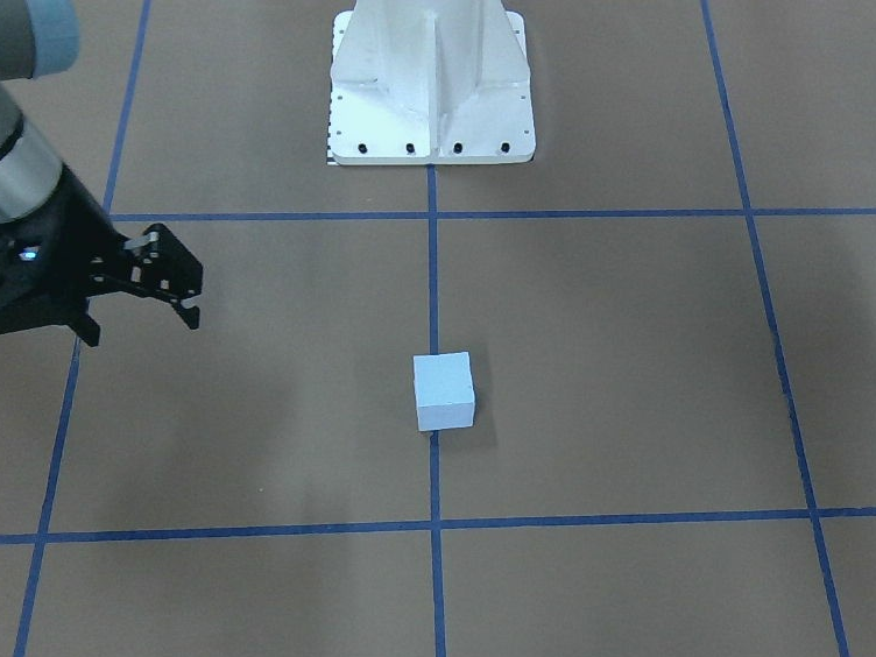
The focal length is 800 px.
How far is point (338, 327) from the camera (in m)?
0.924
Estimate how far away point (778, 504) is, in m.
0.860
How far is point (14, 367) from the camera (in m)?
0.886
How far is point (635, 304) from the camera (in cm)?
95.7
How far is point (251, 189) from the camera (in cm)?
100.5
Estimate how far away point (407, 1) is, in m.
0.899
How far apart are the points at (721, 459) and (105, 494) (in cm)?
65.6
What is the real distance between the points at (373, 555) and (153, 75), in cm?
72.8
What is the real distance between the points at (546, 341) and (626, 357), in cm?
9.3
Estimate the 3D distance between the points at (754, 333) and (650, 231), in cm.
18.4
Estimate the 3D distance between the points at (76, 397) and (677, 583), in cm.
67.1
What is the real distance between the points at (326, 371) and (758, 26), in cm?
81.4
